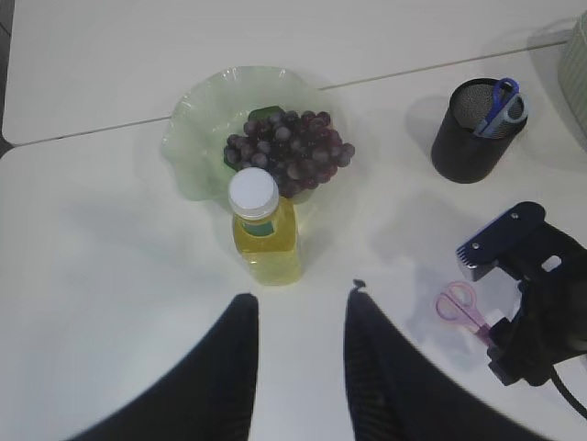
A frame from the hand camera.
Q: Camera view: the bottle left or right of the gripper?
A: left
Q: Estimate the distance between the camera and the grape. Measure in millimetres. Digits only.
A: 541
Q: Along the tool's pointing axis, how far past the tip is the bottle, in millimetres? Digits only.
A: 268
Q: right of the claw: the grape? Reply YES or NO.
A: NO
